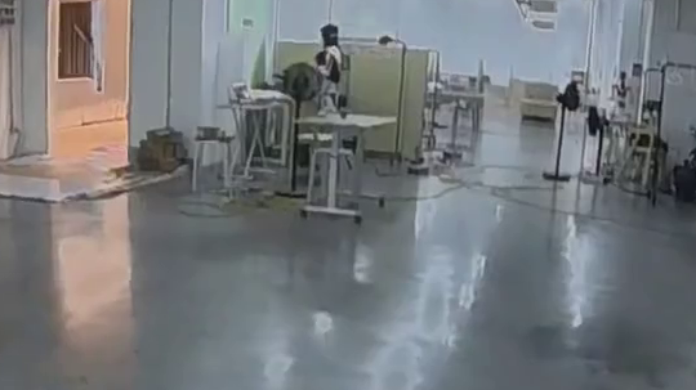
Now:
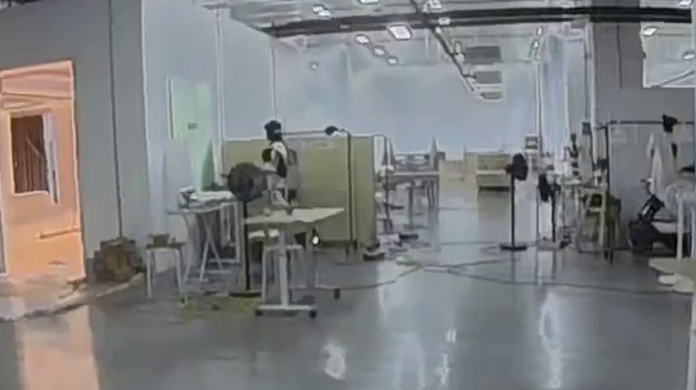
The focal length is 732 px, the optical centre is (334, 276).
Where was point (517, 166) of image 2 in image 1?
[568, 97]
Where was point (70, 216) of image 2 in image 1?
[114, 105]
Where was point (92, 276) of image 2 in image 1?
[135, 164]
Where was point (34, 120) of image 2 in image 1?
[83, 7]
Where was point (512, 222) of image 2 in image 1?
[557, 151]
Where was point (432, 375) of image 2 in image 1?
[459, 294]
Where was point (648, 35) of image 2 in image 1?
out of view
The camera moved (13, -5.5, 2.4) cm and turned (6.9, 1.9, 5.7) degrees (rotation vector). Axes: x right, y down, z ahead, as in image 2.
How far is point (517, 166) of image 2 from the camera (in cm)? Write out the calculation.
In image 1: (568, 97)
Lens distortion: too large to triangulate
Depth ≈ 667.4 cm
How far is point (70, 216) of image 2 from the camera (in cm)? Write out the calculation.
In image 1: (114, 105)
Lens distortion: too large to triangulate
Depth ≈ 713.3 cm
